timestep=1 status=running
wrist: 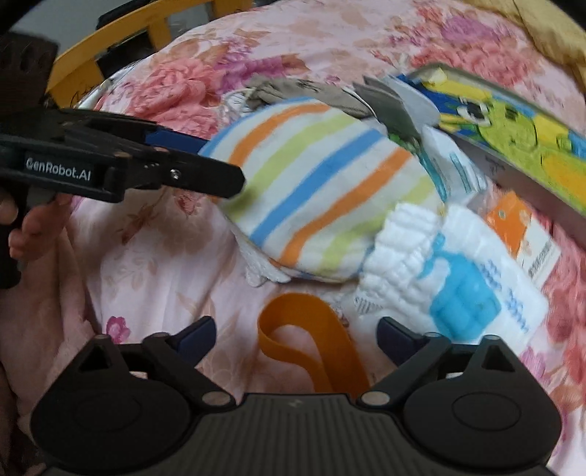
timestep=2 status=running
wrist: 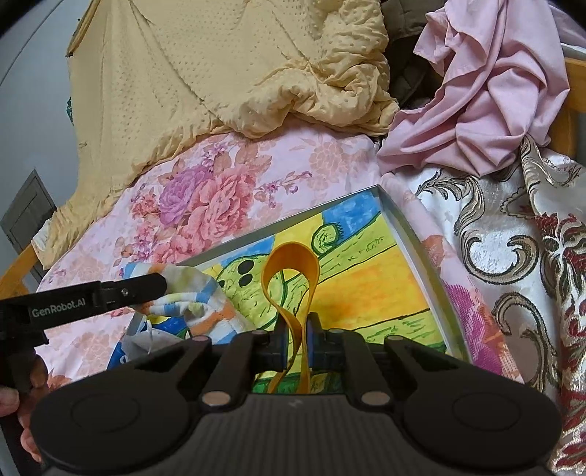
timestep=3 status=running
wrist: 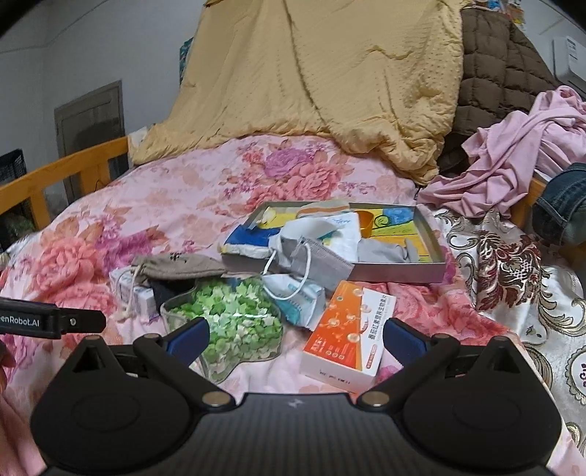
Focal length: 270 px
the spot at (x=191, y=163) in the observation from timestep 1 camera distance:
5 inches
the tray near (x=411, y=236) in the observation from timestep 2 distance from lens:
9 inches
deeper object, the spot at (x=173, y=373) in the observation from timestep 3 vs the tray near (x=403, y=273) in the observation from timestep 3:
the tray near (x=403, y=273) in the observation from timestep 3
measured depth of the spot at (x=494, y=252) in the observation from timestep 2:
6 inches
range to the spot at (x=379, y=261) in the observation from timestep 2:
10 inches
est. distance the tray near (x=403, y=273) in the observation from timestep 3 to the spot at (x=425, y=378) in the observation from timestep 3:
13 inches
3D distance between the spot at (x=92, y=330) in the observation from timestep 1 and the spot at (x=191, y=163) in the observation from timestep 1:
7 inches
